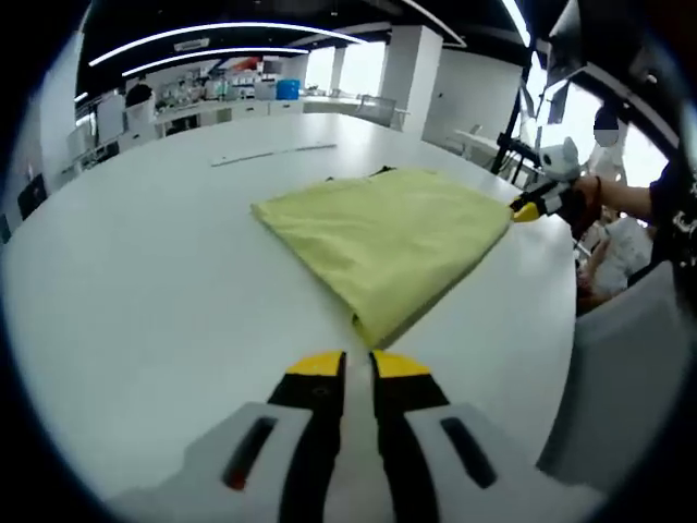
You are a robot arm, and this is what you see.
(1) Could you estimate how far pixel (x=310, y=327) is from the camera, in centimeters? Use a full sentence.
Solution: The distance between the lens and pixel (x=310, y=327) is 15.0 centimeters.
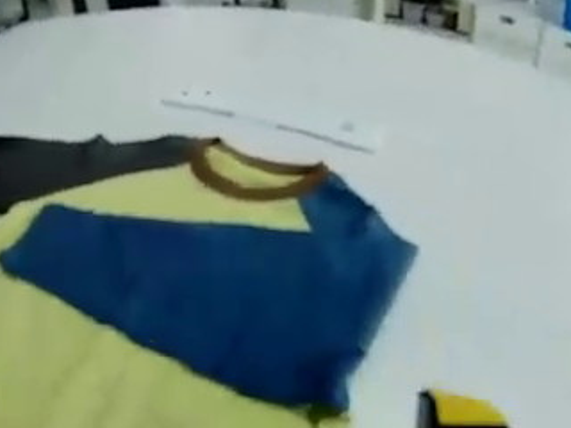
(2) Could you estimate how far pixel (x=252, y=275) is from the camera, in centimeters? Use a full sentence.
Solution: The distance between the lens and pixel (x=252, y=275) is 25.8 centimeters.
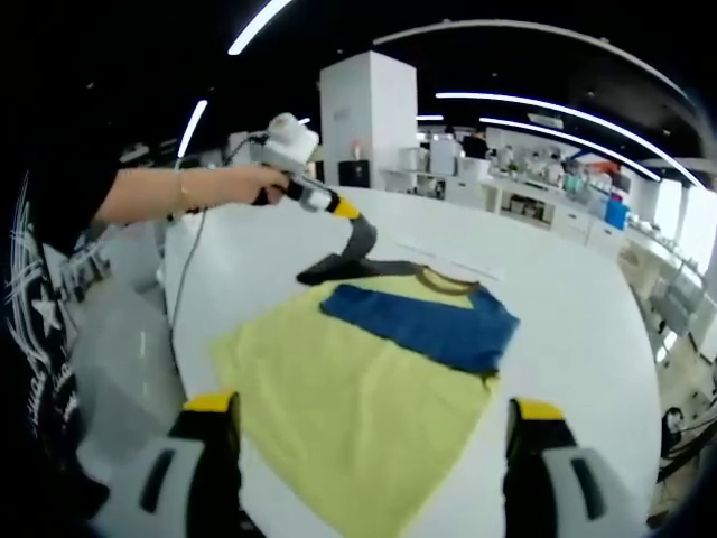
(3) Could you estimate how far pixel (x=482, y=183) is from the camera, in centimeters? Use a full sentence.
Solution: The distance between the lens and pixel (x=482, y=183) is 204.4 centimeters.
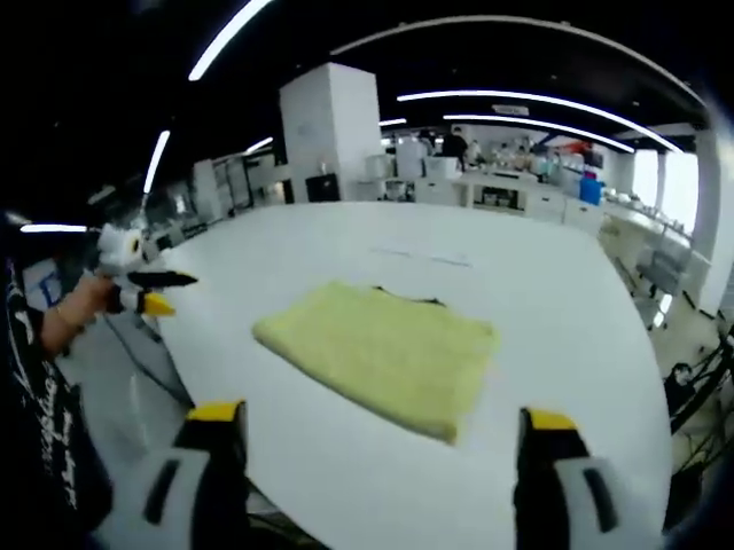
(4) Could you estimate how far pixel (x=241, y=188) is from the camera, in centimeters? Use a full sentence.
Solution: The distance between the lens and pixel (x=241, y=188) is 500.3 centimeters.
